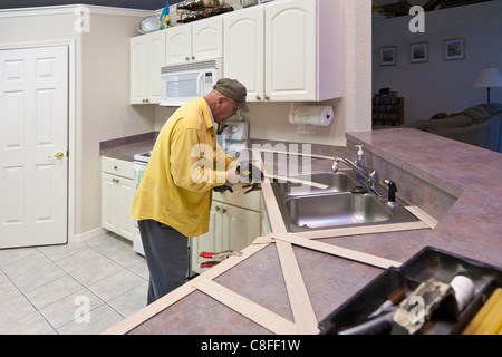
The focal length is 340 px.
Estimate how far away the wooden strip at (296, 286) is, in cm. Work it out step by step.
Endpoints: (283, 241), (309, 334)
Real size ~ 22.4 cm
Size in the image = sqrt((309 - 283)**2 + (334 - 241)**2) = 97 px
Depth = focal length * real size / size in the image = 340 * 22.4 / 97 = 78.5 cm
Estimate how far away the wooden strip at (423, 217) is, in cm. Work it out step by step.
Endpoints: (405, 206), (434, 228)
Real size ~ 14.4 cm
Size in the image = sqrt((434 - 405)**2 + (228 - 206)**2) = 36 px
Depth = focal length * real size / size in the image = 340 * 14.4 / 36 = 136.0 cm
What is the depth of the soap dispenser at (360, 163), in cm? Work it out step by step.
Endpoints: (359, 144), (359, 178)
Real size ~ 20.1 cm
Size in the image = 178 - 144 = 34 px
Depth = focal length * real size / size in the image = 340 * 20.1 / 34 = 201.0 cm
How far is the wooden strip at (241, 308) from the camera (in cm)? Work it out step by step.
Endpoints: (196, 282), (296, 333)
Real size ~ 24.9 cm
Size in the image = sqrt((296 - 196)**2 + (333 - 282)**2) = 112 px
Depth = focal length * real size / size in the image = 340 * 24.9 / 112 = 75.6 cm
